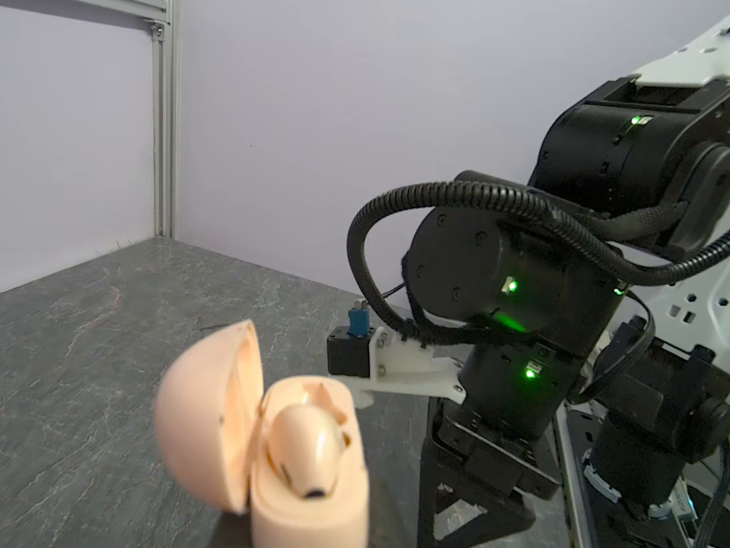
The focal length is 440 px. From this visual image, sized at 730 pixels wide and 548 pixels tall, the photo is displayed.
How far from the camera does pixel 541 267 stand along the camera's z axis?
0.22 meters

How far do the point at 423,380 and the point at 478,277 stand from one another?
0.333 feet

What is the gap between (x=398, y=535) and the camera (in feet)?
0.26

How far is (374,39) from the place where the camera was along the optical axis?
686 mm

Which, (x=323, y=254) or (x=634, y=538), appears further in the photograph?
(x=323, y=254)

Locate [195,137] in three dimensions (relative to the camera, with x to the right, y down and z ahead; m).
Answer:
(-0.334, -0.252, 0.812)

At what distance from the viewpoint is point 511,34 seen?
0.65 meters

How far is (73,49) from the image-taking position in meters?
0.59

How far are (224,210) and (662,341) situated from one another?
703 millimetres

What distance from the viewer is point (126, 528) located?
0.30m

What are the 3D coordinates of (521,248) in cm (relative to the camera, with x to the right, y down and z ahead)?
(6.9, -1.1, 21.2)

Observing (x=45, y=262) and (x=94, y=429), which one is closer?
(x=94, y=429)

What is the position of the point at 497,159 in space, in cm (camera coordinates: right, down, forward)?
(19.4, -16.3, 69.7)

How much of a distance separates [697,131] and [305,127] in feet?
1.99

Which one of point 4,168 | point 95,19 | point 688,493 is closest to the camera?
point 688,493

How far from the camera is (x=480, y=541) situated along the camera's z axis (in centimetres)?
28.4

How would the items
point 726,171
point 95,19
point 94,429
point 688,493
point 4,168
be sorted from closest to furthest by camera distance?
point 726,171 → point 94,429 → point 688,493 → point 4,168 → point 95,19

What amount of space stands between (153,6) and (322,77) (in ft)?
1.04

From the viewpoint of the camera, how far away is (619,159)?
0.24m

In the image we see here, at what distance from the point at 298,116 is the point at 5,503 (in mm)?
636

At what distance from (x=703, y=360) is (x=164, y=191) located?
33.08 inches

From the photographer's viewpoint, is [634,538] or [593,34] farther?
[593,34]

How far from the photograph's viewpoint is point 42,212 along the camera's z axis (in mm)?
604
